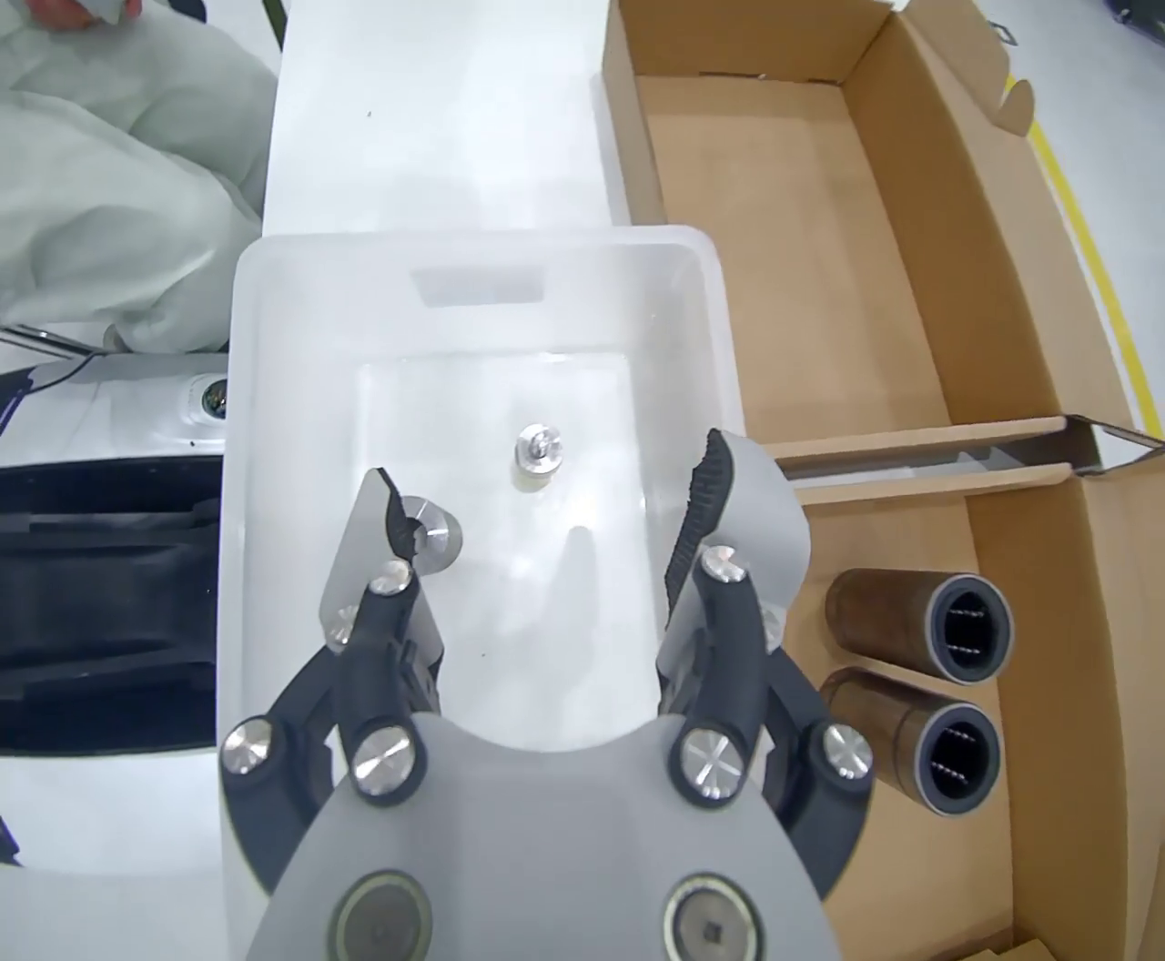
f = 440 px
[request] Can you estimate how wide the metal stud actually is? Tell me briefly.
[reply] 0.02 metres wide.
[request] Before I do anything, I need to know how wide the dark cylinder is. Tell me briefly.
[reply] 0.05 metres or so.
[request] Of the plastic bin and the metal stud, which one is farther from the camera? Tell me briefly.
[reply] I'd go with the metal stud.
